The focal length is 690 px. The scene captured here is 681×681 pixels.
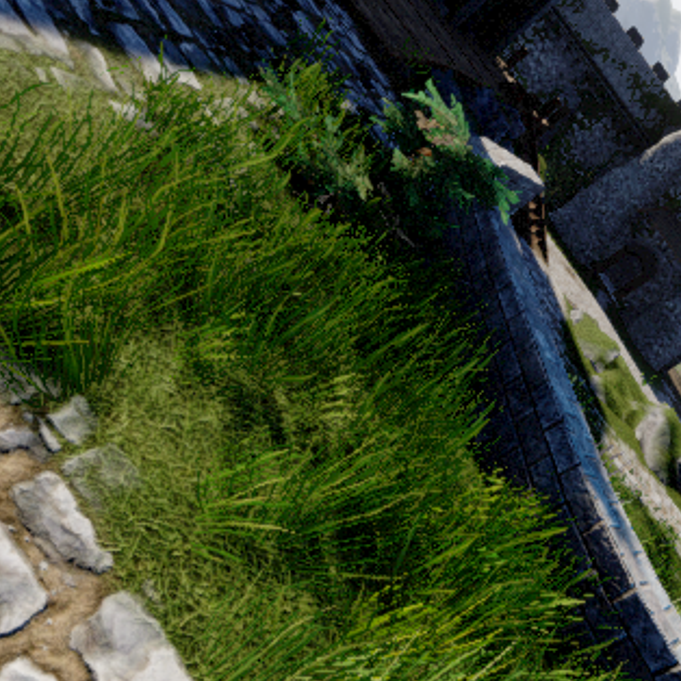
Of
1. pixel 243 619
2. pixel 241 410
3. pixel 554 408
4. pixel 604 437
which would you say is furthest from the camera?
pixel 604 437

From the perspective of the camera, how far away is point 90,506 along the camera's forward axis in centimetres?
243

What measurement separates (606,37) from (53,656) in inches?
1901

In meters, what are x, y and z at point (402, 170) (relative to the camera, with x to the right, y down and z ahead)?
(0.50, -1.29, 5.24)

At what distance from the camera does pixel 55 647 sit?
6.87 feet

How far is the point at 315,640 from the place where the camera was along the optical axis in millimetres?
2748

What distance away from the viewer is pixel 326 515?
3.24 m

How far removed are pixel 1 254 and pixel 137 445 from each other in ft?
2.60

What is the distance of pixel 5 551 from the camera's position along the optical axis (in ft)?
7.09

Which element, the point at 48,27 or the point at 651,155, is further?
the point at 651,155

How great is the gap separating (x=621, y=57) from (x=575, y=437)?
147 ft

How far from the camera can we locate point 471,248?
6.42 metres

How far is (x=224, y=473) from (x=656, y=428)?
52.9 feet

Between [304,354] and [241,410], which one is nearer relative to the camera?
[241,410]

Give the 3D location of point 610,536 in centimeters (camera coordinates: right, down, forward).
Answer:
(164, 119, 397)

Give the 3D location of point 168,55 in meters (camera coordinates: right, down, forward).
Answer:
(-1.08, -1.89, 4.88)

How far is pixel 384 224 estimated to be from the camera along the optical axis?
559cm

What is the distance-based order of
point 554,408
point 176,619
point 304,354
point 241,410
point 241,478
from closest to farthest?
1. point 176,619
2. point 241,478
3. point 241,410
4. point 304,354
5. point 554,408

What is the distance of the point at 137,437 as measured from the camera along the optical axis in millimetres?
2744

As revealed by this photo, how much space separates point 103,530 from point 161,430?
0.51m

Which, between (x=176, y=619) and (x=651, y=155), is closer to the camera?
(x=176, y=619)

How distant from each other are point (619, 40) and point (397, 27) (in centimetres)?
3671

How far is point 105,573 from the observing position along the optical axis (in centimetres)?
233
